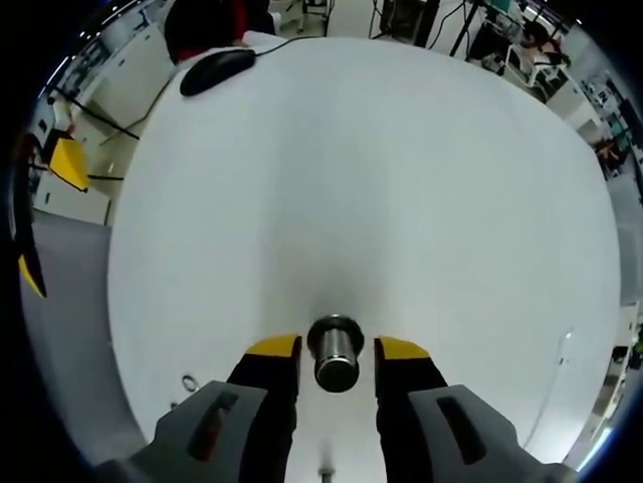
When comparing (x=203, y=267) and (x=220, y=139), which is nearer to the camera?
(x=203, y=267)

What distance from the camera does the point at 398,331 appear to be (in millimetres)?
137

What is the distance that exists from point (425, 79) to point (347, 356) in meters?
0.289

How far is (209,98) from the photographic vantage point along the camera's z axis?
0.597 feet

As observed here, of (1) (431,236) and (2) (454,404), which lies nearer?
(2) (454,404)

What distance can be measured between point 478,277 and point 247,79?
1.038 feet

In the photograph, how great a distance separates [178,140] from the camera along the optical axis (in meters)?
0.172

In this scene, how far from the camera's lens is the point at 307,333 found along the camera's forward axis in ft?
0.454

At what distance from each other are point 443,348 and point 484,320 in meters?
0.045

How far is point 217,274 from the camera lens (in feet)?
0.481

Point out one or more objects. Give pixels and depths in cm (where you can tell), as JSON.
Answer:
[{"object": "black mouse", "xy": [216, 69]}, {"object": "large bolt", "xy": [336, 351], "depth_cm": 8.7}]

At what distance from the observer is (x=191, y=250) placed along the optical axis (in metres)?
0.150

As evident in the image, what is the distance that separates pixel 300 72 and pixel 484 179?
0.226 meters

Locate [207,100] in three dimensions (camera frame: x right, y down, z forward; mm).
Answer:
(-146, -176, 181)

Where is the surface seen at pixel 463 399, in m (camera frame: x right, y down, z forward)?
(0.042, 0.048, 0.043)

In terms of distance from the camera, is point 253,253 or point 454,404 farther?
point 253,253

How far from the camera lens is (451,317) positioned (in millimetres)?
138

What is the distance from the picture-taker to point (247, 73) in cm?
18.7
